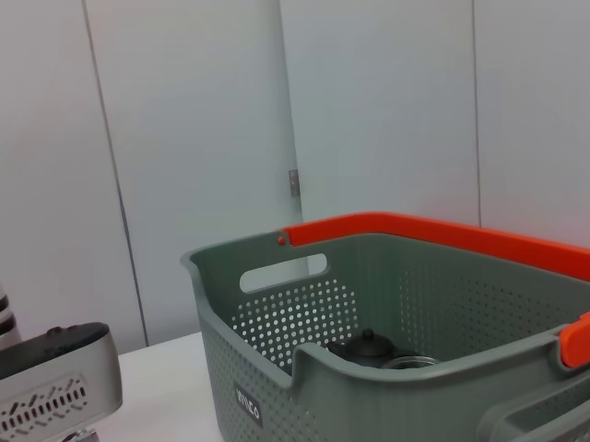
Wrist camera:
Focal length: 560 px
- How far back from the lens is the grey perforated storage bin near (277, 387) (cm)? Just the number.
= 37.1
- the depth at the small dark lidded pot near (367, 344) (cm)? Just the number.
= 61.9
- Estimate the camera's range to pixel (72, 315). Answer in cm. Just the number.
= 78.9
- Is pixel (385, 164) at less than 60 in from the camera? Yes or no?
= yes
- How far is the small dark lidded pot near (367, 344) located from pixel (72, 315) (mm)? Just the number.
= 428
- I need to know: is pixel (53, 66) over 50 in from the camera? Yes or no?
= no
